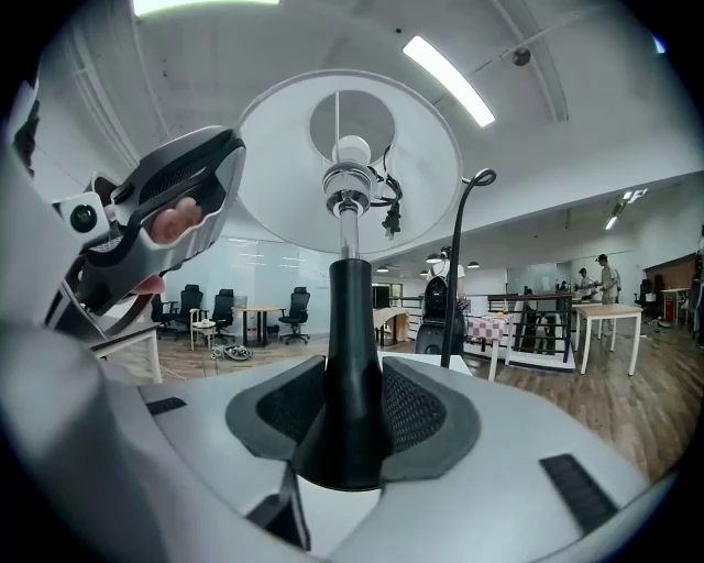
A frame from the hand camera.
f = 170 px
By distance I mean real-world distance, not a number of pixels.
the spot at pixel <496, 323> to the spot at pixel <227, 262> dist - 5.1 metres
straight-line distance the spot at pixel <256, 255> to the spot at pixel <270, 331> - 1.9 metres
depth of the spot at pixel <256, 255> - 3.9 metres
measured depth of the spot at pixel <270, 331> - 3.5 metres
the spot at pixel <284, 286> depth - 4.1 metres
